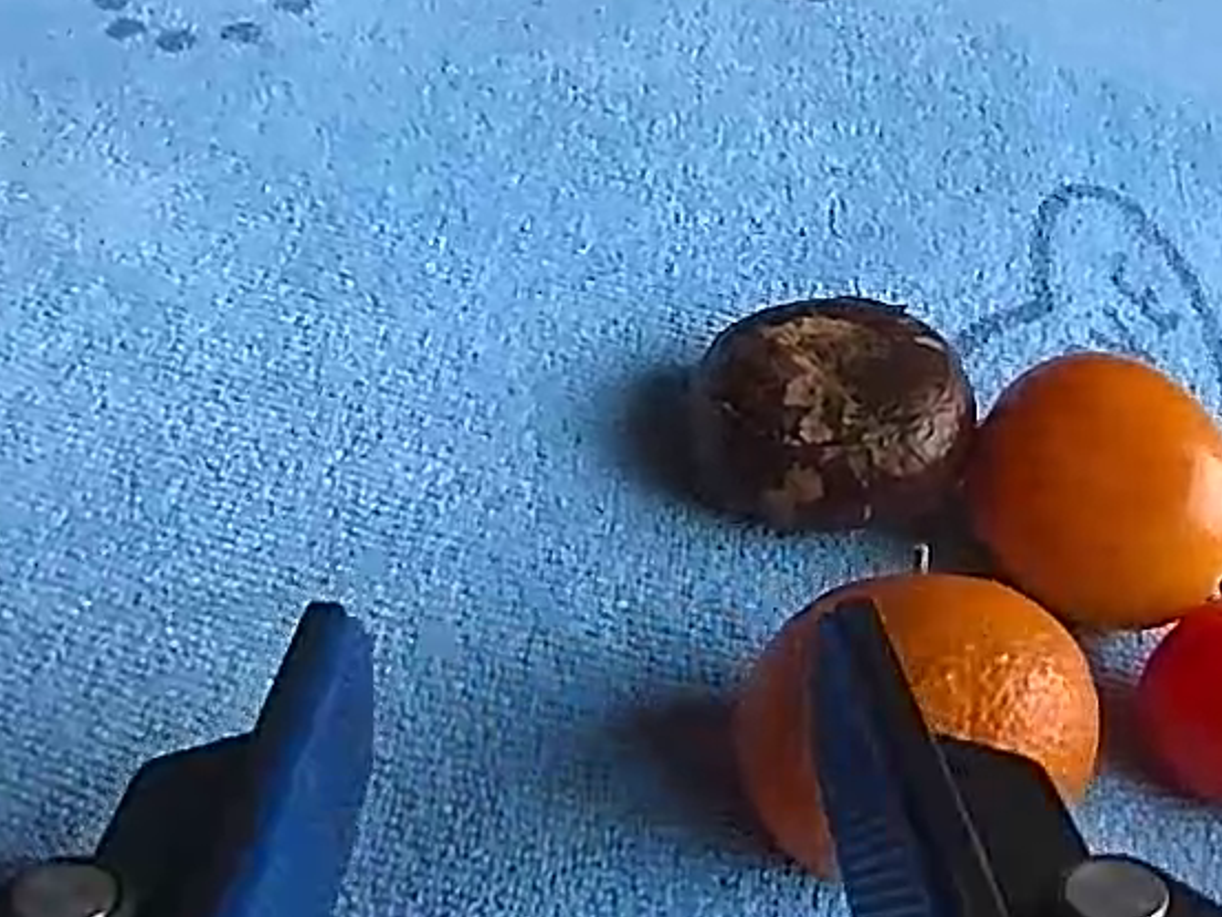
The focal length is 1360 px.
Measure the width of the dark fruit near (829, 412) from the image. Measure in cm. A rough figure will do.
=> About 4 cm.
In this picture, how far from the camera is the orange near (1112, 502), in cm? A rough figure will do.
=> About 17 cm.
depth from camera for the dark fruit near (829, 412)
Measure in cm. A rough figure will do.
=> About 18 cm.
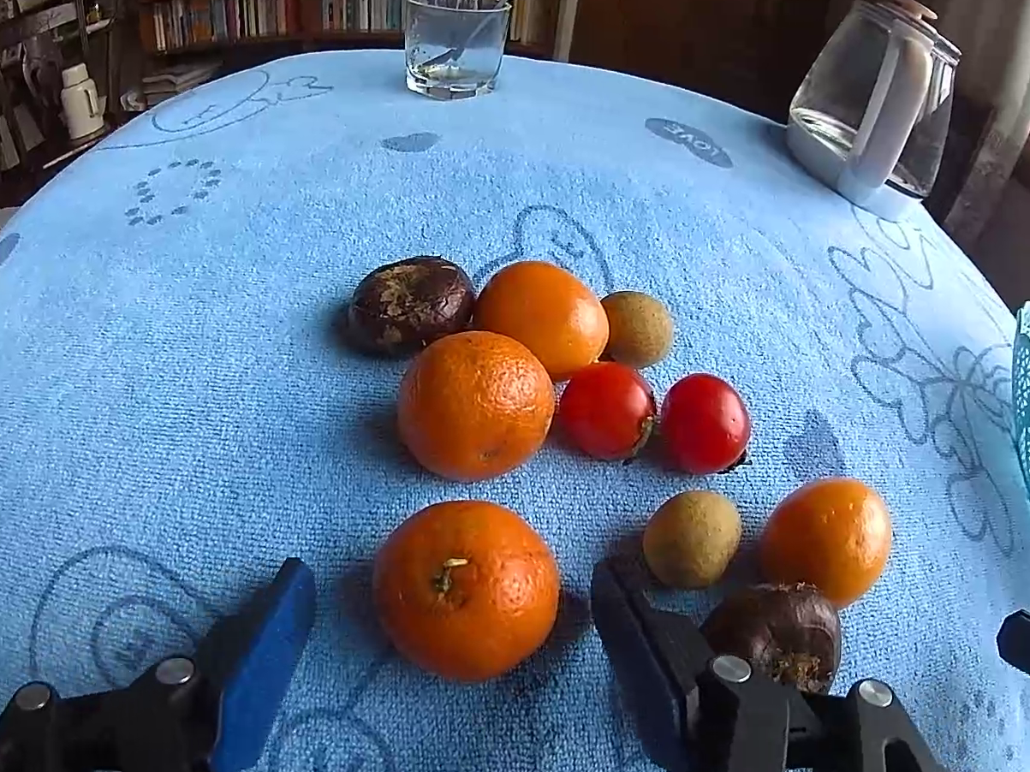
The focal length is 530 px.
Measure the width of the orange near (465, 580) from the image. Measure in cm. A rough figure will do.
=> About 4 cm.
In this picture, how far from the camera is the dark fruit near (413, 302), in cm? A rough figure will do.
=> About 15 cm.
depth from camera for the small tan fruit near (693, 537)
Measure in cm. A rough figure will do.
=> About 11 cm.
